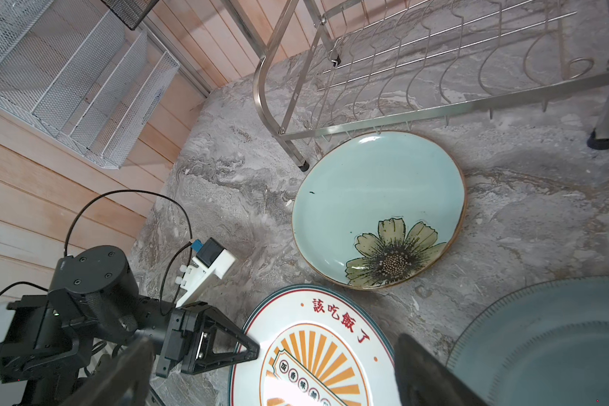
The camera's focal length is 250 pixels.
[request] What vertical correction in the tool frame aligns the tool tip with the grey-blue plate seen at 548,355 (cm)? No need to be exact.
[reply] Down 8 centimetres.
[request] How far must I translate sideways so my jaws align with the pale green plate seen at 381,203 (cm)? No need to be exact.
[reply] Right 13 centimetres.
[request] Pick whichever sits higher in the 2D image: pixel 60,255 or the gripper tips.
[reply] Pixel 60,255.
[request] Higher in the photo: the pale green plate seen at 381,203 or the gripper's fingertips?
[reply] The pale green plate seen at 381,203.
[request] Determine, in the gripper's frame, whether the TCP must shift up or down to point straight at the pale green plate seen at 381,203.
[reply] Down.
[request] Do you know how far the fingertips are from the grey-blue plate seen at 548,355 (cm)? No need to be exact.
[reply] About 22 centimetres.
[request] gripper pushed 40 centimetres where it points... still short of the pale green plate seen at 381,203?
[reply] No.
